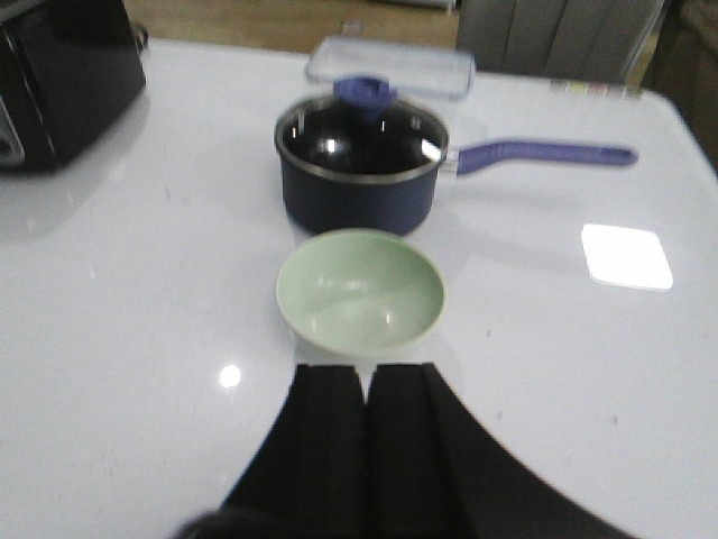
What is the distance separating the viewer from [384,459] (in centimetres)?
8.8

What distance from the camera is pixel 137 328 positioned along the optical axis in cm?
46.4

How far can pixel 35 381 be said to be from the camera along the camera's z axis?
0.420 m

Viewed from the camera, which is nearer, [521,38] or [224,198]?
[224,198]

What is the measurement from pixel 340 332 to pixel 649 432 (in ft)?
0.820

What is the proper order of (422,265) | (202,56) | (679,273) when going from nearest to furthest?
1. (422,265)
2. (679,273)
3. (202,56)

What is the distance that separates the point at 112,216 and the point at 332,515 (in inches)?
21.88

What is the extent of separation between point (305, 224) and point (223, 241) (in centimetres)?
8.3

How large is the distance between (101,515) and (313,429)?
1.111ft

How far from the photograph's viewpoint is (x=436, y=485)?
0.083 m

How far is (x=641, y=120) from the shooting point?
776 mm

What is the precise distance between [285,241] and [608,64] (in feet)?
3.909

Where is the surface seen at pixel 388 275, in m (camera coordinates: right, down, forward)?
(0.030, 0.017, 0.491)

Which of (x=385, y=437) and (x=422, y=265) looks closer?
(x=385, y=437)

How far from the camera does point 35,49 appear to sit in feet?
1.744

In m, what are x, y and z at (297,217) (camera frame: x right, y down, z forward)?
(-0.059, -0.040, 0.564)

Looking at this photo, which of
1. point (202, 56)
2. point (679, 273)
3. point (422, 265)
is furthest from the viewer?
point (202, 56)

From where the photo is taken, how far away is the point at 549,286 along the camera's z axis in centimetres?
52.8

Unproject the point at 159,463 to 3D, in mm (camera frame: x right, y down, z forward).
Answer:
(-135, 142, 384)

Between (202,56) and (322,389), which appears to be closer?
(322,389)

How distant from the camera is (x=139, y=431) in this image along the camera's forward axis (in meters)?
0.399

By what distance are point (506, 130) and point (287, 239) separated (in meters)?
0.359

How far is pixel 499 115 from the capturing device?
0.770 metres
